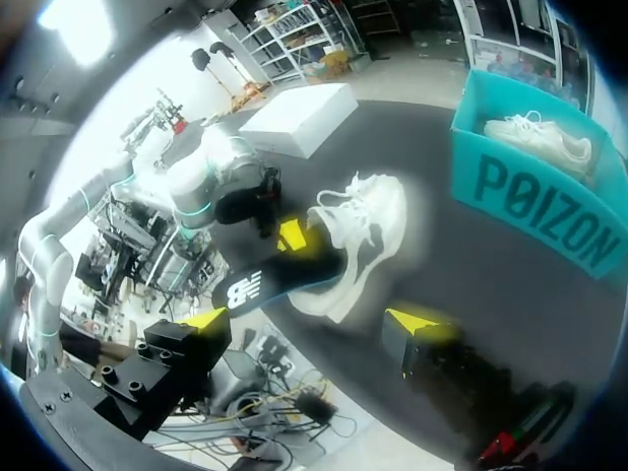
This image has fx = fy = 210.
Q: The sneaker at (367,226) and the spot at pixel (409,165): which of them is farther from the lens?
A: spot at pixel (409,165)
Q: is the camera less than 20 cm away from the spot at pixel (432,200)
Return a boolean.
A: False
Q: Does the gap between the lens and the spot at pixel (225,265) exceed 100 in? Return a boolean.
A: False
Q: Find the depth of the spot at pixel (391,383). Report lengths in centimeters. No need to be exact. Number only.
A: 25
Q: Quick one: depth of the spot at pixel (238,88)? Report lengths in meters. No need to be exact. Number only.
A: 3.77
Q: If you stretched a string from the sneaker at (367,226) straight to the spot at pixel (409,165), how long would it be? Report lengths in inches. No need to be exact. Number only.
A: 9
